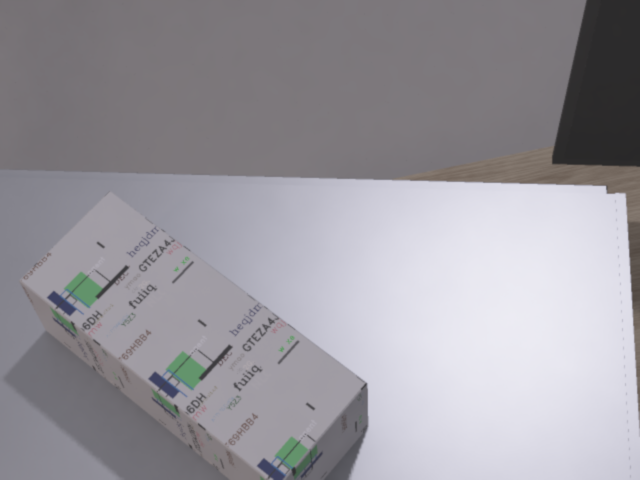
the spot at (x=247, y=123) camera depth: 2.38 m.
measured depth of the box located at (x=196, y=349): 0.77 m.
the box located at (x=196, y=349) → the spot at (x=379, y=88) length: 1.68 m.
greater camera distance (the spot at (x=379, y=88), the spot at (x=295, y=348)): The spot at (x=379, y=88).
